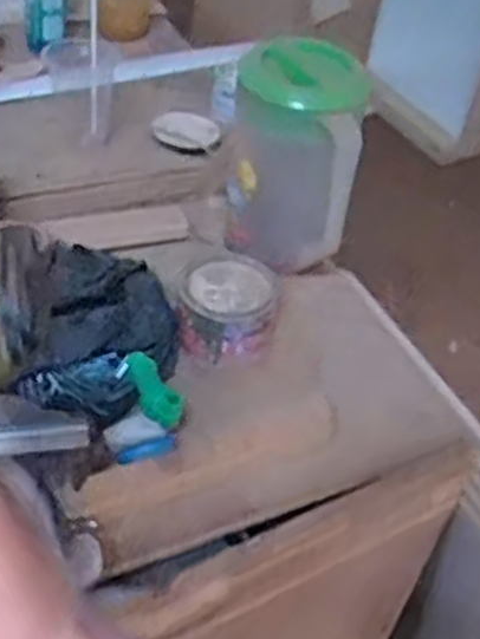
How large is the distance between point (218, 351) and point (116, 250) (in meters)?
0.219

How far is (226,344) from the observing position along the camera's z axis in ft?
2.758

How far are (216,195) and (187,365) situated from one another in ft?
1.054

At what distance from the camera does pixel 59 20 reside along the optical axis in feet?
3.949

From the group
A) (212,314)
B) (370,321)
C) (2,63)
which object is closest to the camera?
(212,314)

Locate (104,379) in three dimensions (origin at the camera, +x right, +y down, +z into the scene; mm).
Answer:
(-128, 57, 820)

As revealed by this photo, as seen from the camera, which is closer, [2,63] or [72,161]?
[72,161]

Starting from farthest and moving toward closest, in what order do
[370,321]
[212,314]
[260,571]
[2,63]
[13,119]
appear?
[2,63], [13,119], [370,321], [212,314], [260,571]

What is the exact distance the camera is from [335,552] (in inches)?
30.79

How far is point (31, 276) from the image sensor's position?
2.769ft

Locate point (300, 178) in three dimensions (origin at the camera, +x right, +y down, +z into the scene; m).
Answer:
(0.060, -0.138, 0.858)

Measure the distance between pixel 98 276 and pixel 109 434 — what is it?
16.3cm

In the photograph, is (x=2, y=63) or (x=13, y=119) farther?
(x=2, y=63)

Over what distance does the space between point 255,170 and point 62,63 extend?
1.189 feet

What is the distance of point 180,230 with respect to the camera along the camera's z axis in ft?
3.313

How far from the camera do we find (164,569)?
73.1cm

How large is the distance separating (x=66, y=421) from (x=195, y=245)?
13.02 inches

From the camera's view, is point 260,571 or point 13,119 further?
point 13,119

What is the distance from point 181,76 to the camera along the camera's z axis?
1163 mm

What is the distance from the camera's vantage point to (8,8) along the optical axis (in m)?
1.404

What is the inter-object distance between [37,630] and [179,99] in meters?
0.943

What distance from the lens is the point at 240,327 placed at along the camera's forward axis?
839 mm

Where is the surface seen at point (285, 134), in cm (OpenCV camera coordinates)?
(4.4, -17.9, 83.9)
